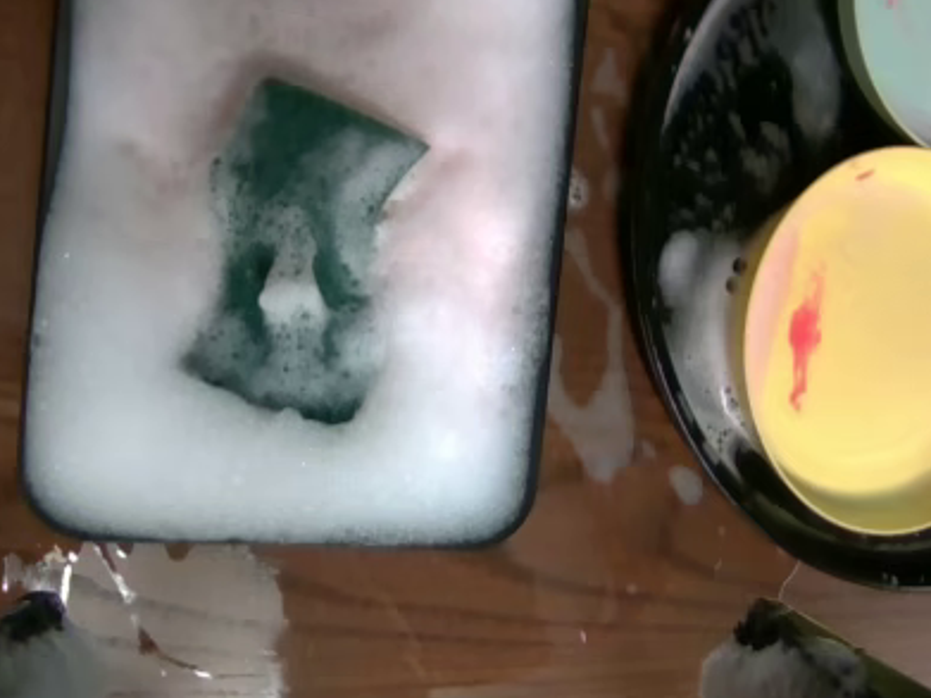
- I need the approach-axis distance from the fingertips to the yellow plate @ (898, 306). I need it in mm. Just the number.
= 291
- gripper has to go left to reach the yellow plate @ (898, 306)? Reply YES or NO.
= NO
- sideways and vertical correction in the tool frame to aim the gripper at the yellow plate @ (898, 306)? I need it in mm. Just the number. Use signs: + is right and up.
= [250, -72]
